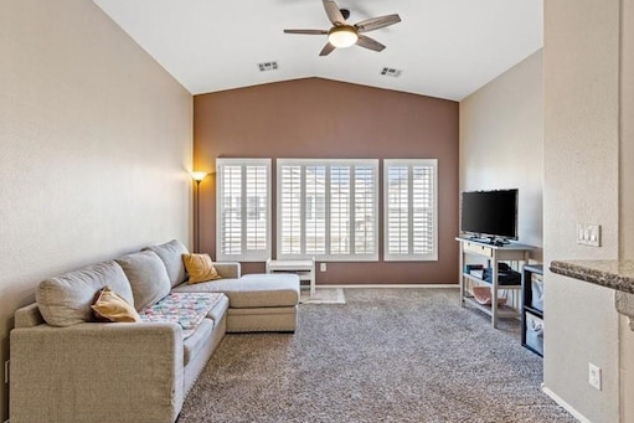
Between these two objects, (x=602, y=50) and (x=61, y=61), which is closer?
(x=602, y=50)

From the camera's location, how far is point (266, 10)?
403cm

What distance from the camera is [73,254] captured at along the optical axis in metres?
3.24

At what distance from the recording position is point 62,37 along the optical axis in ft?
10.0

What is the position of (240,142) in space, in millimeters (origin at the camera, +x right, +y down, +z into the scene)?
(-1230, -1110, 6476)

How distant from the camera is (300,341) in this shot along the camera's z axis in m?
4.04

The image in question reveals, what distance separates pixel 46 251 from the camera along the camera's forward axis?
9.51 feet

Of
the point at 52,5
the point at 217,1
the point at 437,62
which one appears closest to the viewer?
the point at 52,5

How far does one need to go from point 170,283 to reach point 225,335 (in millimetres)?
808

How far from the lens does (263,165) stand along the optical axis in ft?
21.2

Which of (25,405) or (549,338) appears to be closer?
(25,405)

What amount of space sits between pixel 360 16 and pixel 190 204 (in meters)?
3.77

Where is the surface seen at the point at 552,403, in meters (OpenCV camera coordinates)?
(1.62, 1.32, 2.79)

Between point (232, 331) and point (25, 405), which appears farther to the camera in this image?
point (232, 331)

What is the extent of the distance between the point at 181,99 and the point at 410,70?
3291mm

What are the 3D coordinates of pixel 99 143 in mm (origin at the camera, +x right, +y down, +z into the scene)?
(-1952, -613, 3648)

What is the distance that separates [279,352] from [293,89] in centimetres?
427

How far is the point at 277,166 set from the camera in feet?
21.3

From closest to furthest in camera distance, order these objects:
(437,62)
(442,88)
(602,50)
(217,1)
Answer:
(602,50), (217,1), (437,62), (442,88)

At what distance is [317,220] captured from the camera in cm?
653

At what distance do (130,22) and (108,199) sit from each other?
5.68 ft

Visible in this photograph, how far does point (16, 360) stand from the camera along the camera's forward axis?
2399 mm

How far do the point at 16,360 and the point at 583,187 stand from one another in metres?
3.61
